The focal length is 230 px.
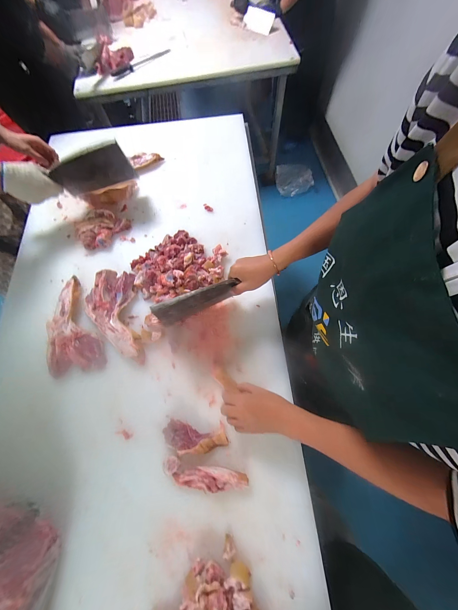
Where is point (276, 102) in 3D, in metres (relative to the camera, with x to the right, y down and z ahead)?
(0.273, -1.168, 1.310)

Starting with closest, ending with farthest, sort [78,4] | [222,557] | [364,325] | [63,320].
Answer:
[364,325] → [222,557] → [63,320] → [78,4]

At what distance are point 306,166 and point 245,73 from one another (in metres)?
0.816

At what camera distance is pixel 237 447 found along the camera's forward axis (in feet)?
1.679

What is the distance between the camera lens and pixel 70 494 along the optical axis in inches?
19.20

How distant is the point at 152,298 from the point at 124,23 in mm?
1537

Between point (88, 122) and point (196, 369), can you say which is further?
point (88, 122)

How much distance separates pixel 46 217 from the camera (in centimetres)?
74.4

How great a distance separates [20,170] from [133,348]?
554mm

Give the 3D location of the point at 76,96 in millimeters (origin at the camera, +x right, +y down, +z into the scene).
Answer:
(-697, -952, 1043)

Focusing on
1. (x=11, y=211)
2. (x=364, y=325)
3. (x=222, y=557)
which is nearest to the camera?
(x=364, y=325)

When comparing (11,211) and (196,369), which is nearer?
(196,369)

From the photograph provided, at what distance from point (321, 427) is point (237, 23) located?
184.1cm

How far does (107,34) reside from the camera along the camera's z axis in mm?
1116

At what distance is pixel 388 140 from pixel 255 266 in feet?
6.488

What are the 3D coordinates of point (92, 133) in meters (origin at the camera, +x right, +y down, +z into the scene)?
(-0.519, -0.652, 0.868)

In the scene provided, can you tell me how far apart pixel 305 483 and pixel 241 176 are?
2.864 feet

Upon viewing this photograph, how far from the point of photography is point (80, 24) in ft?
3.501

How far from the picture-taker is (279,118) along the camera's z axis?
1446mm

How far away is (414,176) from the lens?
196mm

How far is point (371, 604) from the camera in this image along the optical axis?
0.484 m

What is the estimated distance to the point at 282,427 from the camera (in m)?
0.430

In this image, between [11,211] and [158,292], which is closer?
[158,292]
